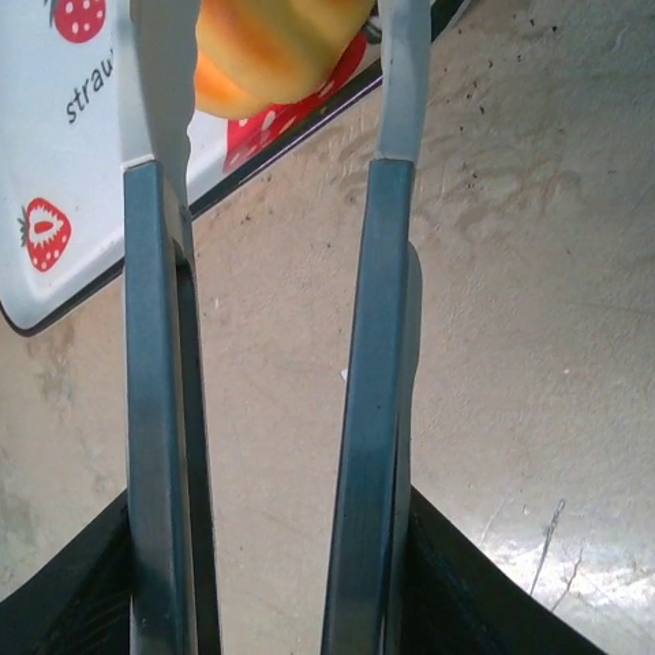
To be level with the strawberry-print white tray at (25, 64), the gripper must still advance 29.1 cm.
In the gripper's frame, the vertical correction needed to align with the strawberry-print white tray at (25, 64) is 6.3 cm up.
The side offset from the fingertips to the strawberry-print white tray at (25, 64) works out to 15.0 cm to the left.
